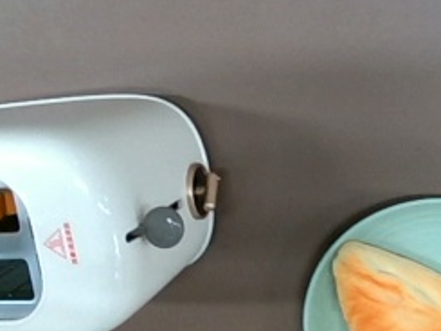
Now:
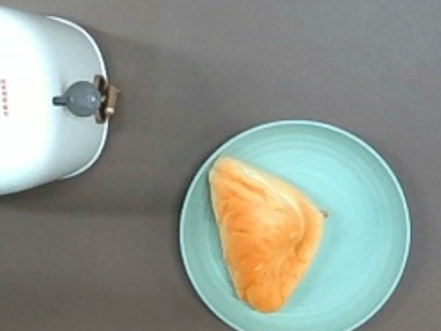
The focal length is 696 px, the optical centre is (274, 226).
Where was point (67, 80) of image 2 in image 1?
[146, 201]
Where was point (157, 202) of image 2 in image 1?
[278, 287]
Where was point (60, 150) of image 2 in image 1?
[148, 278]
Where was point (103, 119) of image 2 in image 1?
[204, 214]
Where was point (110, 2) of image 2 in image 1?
[205, 67]
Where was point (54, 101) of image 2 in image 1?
[128, 237]
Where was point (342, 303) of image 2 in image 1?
out of view
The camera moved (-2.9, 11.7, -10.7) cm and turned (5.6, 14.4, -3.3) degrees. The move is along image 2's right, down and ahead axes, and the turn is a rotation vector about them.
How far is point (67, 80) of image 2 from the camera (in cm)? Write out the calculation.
Same point in image 1: (146, 201)
Lens distortion: small
Corrected for the turn = (146, 201) rotated by (-5.6, -14.4, 3.3) degrees = (-48, 257)
Parallax in y = 257 - 80 = 177 px
Pixels from centre = 257 - 226 = 31 px
Depth = (focal length * move down - pixels from centre * move ahead) / parallax = (696 * 11.7 - 31 * (-10.7)) / 177 = (8143.2 - (-331.7)) / 177 = 8474.9 / 177 = 47.9 cm
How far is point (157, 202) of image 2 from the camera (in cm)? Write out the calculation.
Same point in image 1: (278, 287)
Lens distortion: small
Corrected for the turn = (278, 287) rotated by (-5.6, -14.4, 3.3) degrees = (93, 355)
Parallax in y = 355 - 202 = 153 px
Pixels from centre = 355 - 226 = 129 px
Depth = (focal length * move down - pixels from centre * move ahead) / parallax = (696 * 11.7 - 129 * (-10.7)) / 153 = (8143.2 - (-1380.3)) / 153 = 9523.5 / 153 = 62.2 cm
